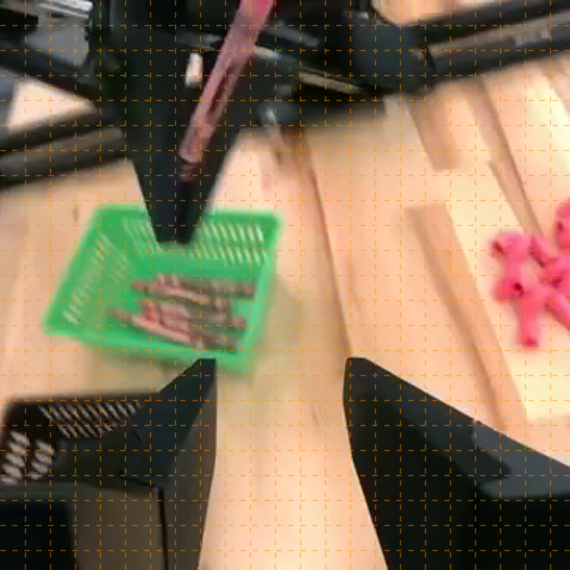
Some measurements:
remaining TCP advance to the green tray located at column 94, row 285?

That'd be 10.9 in.

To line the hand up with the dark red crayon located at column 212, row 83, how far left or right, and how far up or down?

You'd go 0.8 in to the left and 2.4 in up.

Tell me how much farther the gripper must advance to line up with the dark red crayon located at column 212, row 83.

Approximately 4.2 in.

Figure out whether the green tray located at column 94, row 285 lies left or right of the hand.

Left.

